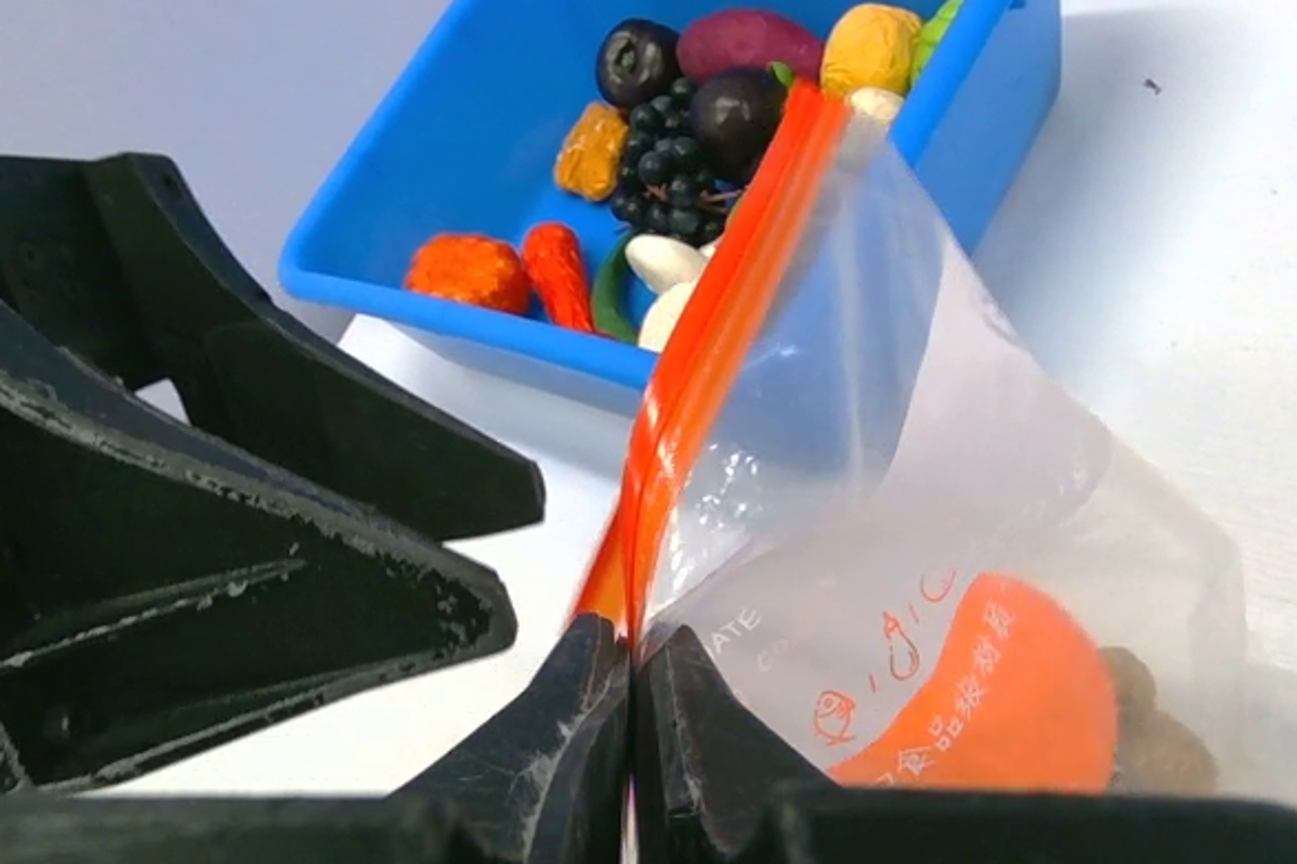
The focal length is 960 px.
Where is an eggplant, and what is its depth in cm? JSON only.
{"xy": [639, 67], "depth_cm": 59.8}
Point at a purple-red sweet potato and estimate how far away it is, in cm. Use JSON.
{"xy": [712, 54], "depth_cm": 55.8}
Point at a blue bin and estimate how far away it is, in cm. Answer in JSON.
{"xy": [445, 171], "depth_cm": 61.6}
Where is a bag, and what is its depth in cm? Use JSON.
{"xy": [829, 480], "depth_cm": 15.8}
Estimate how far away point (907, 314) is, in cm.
16.7
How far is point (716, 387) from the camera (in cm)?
14.1
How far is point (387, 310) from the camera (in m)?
0.475
